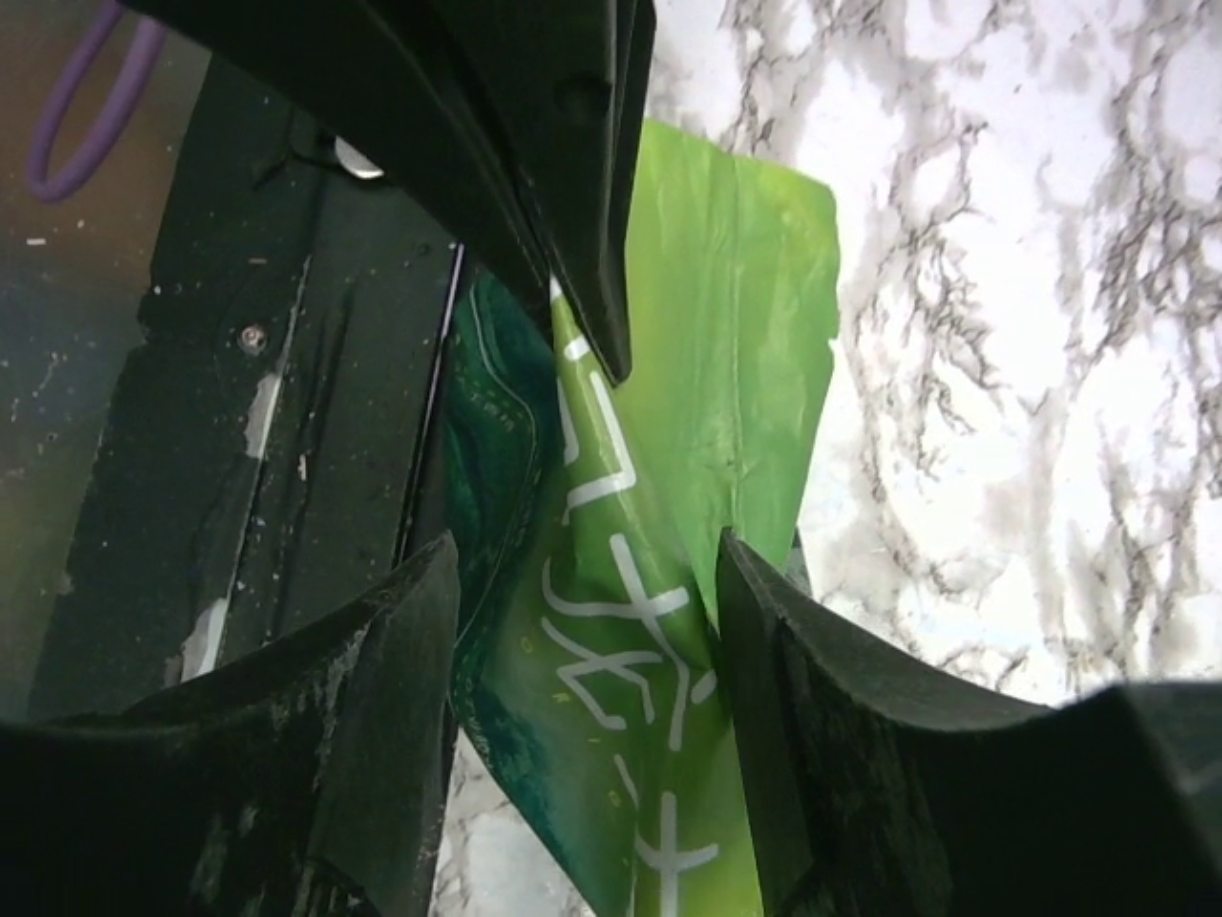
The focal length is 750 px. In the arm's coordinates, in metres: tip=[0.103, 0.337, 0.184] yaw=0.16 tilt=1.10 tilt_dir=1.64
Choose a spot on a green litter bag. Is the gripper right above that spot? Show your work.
Green litter bag: pixel (596, 495)
Where the gripper would land: (585, 561)
Gap right in the picture ≈ 0.000 m
Gap up in the picture ≈ 0.010 m
Picture right, in the arm's axes = (cos(yaw), sin(yaw)) = (cos(0.16), sin(0.16)) = (0.987, 0.159)
Picture up, in the arm's axes = (-sin(yaw), cos(yaw)) = (-0.159, 0.987)
Move = gap right × picture right + gap up × picture up = 0.000 × (0.987, 0.159) + 0.010 × (-0.159, 0.987) = (-0.002, 0.010) m
Goal = tip + move = (0.103, 0.337) + (-0.002, 0.010) = (0.101, 0.347) m
Distance to move = √((-0.002)² + 0.010²) = 0.010 m
Lined up (within 0.02 m)? 0.010 < 0.02, so yes
